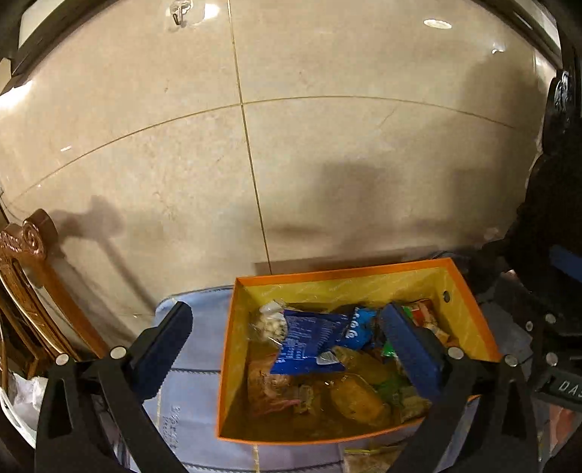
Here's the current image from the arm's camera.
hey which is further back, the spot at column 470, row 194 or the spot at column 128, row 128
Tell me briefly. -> The spot at column 470, row 194.
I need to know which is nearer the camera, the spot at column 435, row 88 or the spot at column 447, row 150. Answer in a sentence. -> The spot at column 435, row 88 sits closer.
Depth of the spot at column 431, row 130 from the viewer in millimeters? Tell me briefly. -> 243mm, roughly.
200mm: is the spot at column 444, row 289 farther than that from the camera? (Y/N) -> Y
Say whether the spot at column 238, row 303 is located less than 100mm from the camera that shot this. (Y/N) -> N
